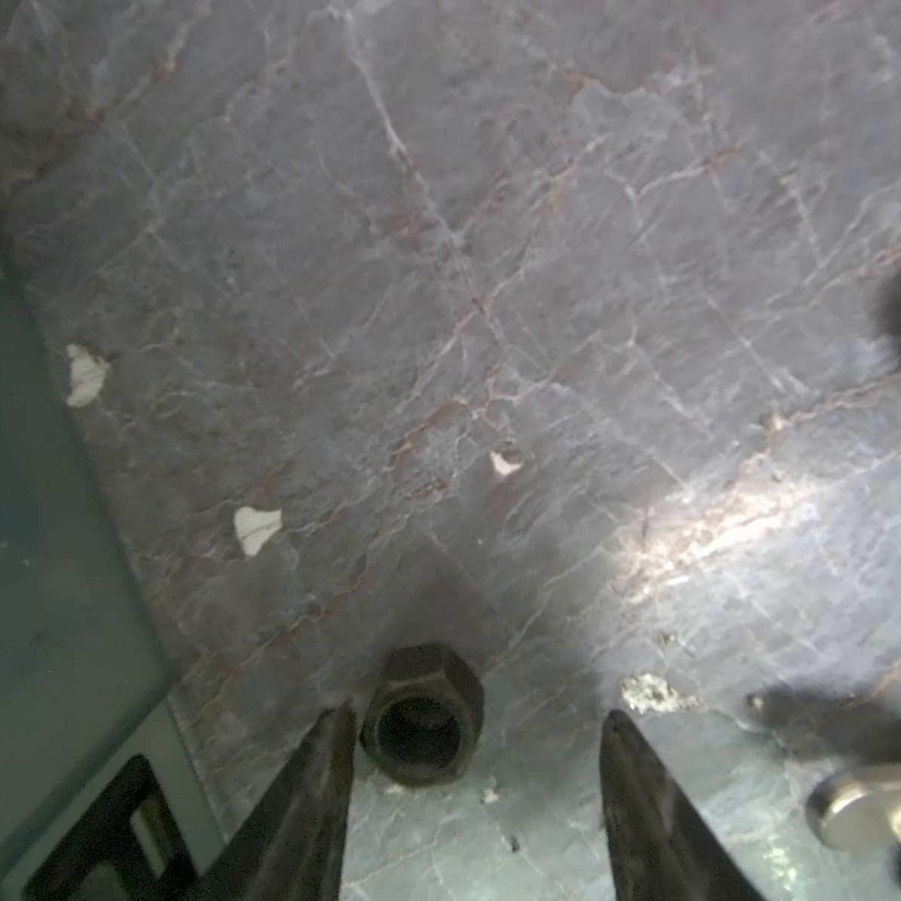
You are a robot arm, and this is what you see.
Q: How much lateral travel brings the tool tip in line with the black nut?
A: 0.9 cm to the left
